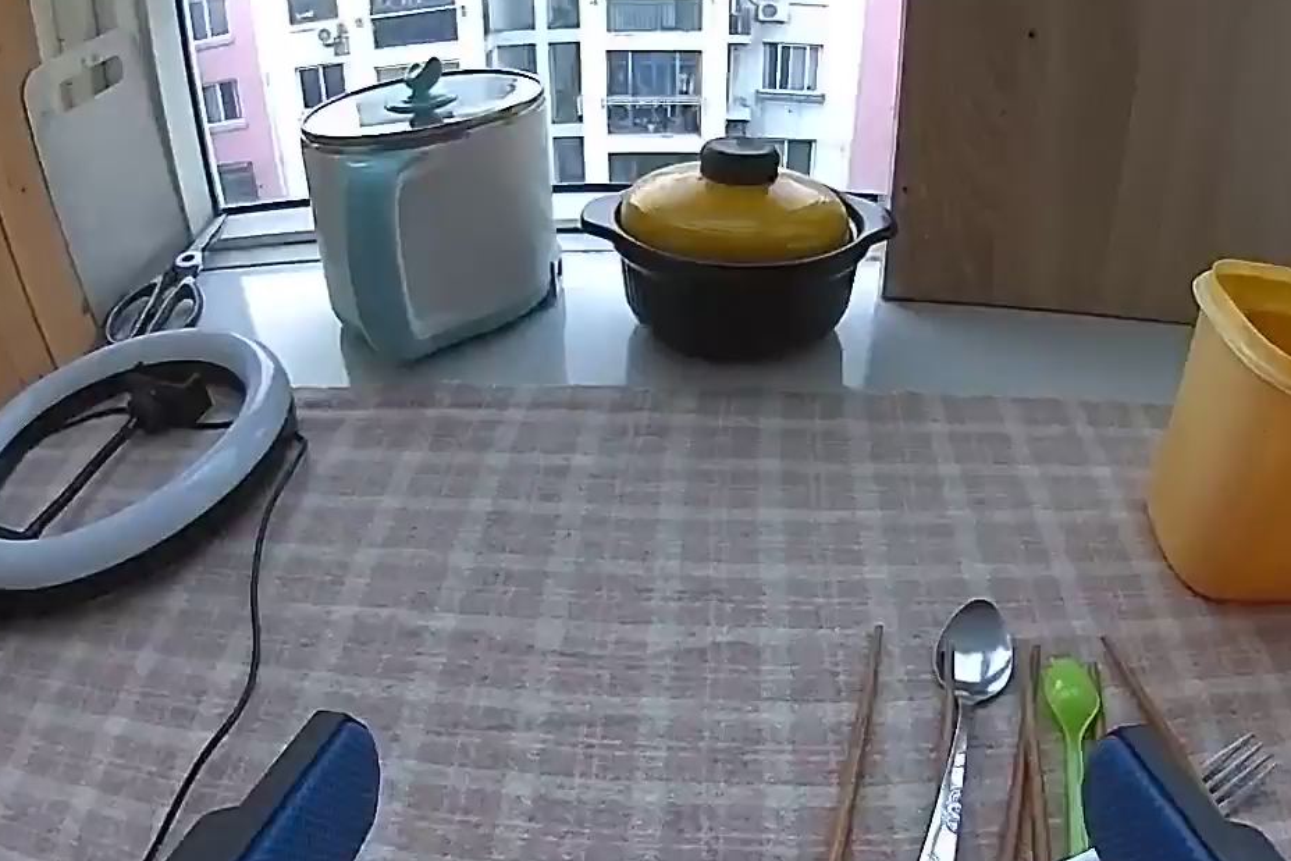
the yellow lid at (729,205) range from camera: 49.7 cm
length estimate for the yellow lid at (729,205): 14.0 cm
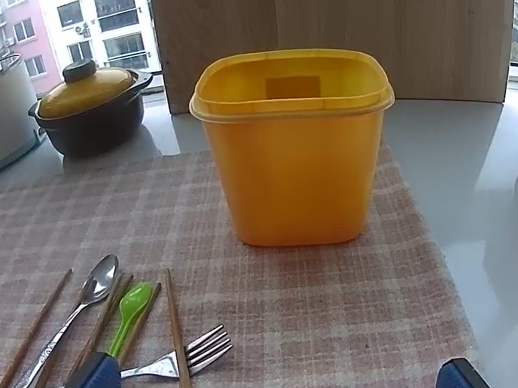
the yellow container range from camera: 24.2 cm
